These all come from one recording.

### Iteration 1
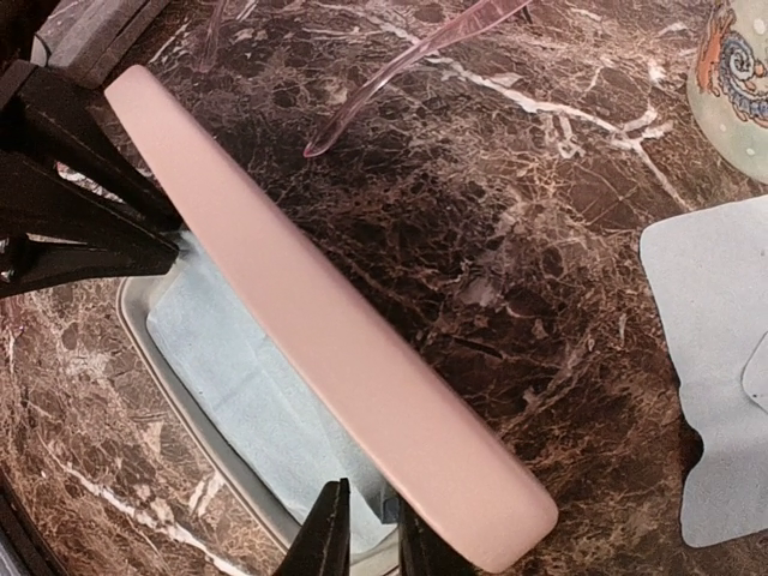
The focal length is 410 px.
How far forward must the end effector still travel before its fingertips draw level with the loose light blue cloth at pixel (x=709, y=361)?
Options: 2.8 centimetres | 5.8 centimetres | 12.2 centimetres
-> 2.8 centimetres

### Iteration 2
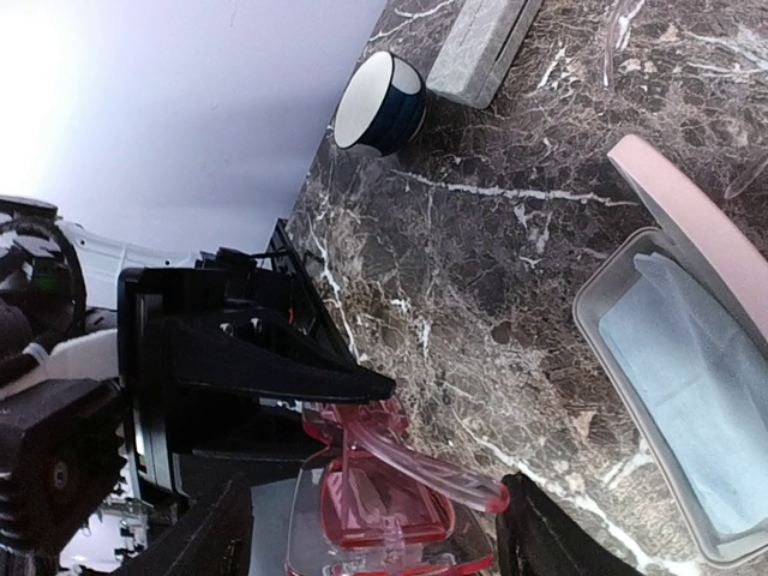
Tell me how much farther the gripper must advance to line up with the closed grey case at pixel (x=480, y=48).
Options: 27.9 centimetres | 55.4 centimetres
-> 27.9 centimetres
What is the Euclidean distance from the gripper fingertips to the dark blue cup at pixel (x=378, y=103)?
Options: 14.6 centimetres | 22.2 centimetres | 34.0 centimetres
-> 34.0 centimetres

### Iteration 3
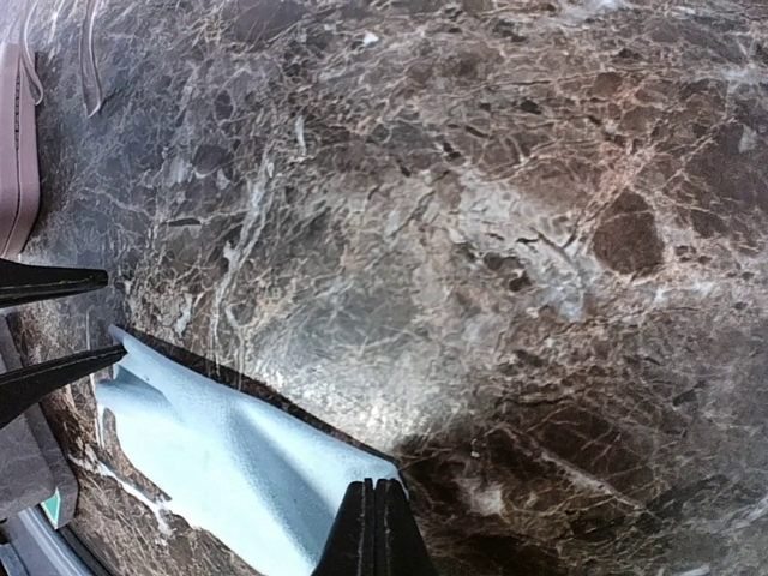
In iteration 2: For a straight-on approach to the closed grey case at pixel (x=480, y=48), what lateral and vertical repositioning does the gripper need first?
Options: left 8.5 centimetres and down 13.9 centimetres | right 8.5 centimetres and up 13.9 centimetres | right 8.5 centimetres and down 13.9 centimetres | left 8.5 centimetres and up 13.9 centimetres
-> right 8.5 centimetres and up 13.9 centimetres

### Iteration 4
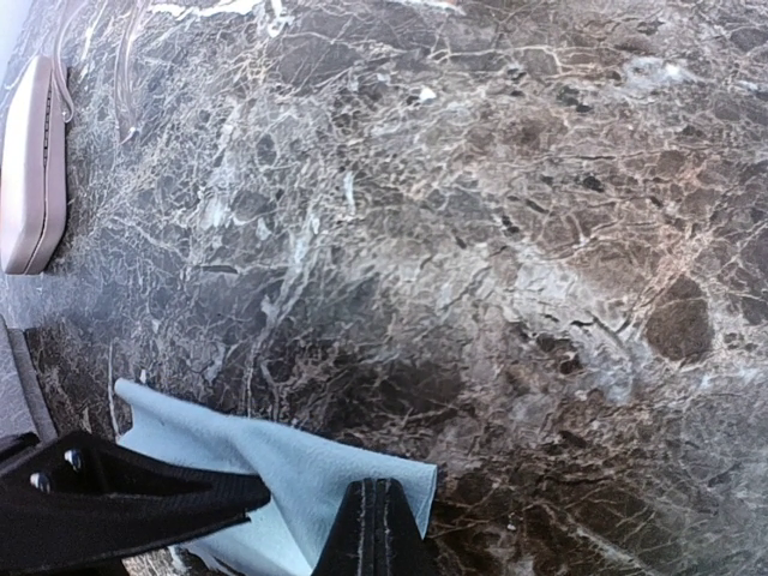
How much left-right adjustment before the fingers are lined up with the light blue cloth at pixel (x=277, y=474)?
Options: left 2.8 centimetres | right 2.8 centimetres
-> left 2.8 centimetres
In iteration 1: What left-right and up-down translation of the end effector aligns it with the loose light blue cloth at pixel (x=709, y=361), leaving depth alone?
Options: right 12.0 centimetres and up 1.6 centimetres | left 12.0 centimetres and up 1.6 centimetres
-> right 12.0 centimetres and up 1.6 centimetres

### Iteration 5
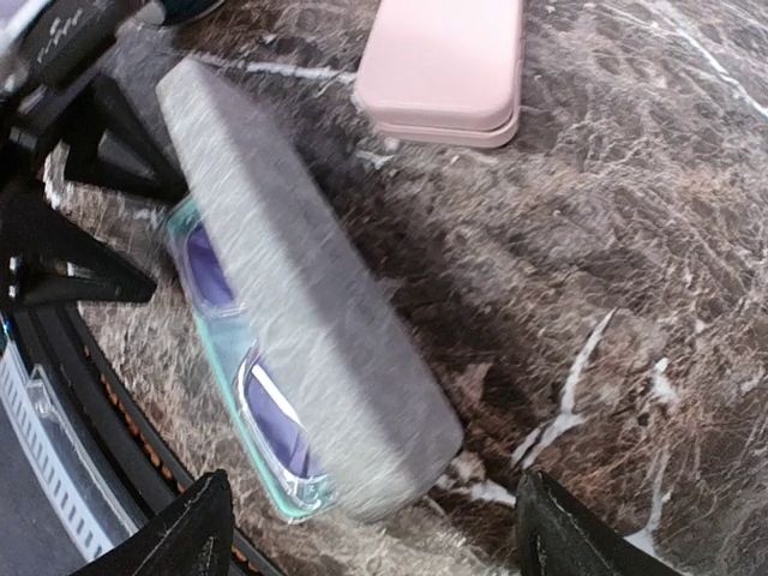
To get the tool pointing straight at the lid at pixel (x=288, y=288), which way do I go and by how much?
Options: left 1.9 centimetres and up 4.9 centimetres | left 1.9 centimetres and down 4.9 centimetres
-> left 1.9 centimetres and up 4.9 centimetres
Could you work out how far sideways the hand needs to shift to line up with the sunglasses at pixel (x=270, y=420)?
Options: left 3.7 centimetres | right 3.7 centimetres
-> left 3.7 centimetres
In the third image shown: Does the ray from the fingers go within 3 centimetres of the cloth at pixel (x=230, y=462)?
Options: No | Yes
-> No
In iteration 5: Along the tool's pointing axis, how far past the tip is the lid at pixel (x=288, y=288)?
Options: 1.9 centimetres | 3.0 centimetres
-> 1.9 centimetres
